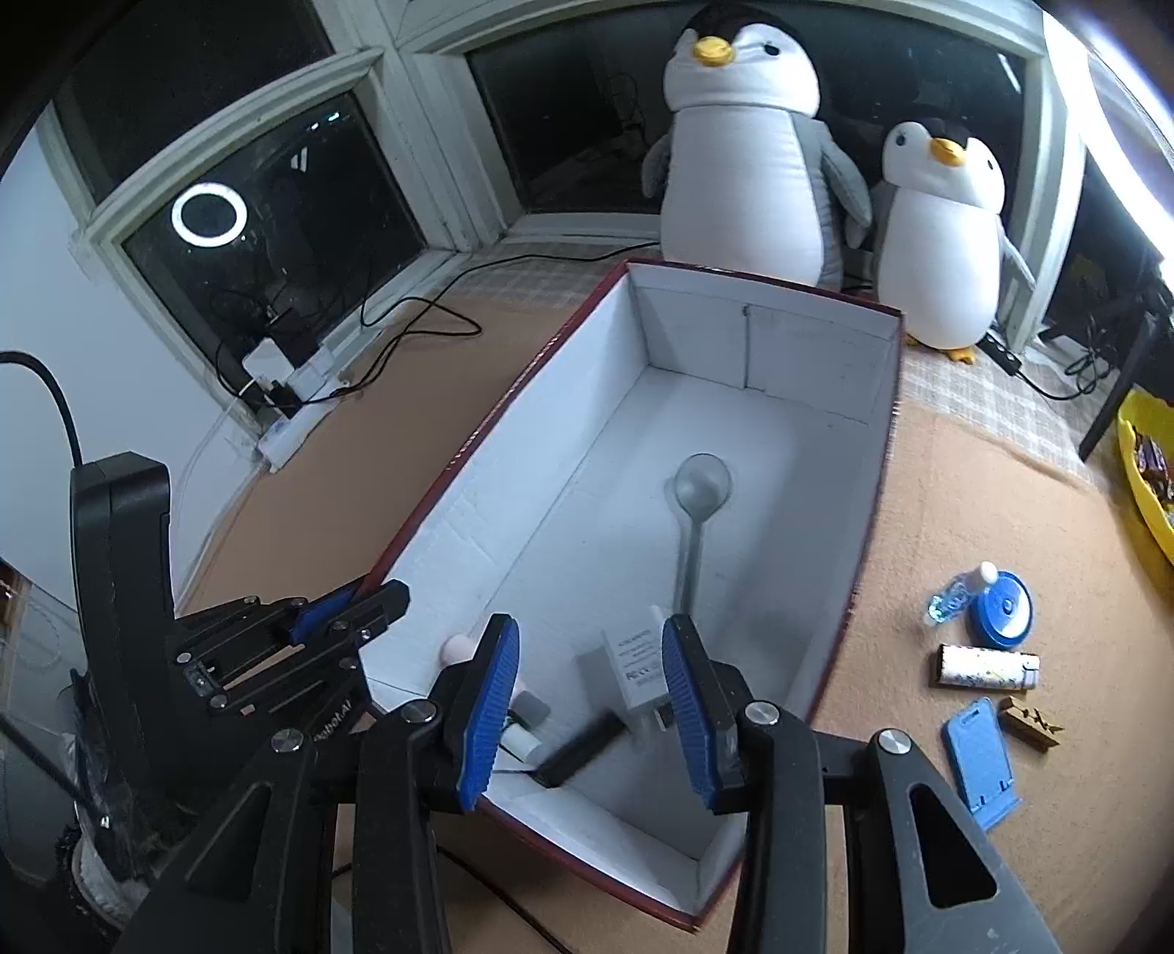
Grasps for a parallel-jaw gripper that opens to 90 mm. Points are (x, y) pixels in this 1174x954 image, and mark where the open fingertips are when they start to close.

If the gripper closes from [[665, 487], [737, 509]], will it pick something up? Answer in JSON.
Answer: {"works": true}

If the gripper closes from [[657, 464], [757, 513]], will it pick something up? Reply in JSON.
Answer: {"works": true}

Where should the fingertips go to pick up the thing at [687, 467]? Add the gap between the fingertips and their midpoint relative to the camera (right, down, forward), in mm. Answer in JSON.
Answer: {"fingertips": [[655, 495], [750, 495]], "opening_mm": 61, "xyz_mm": [72, -9, 281]}

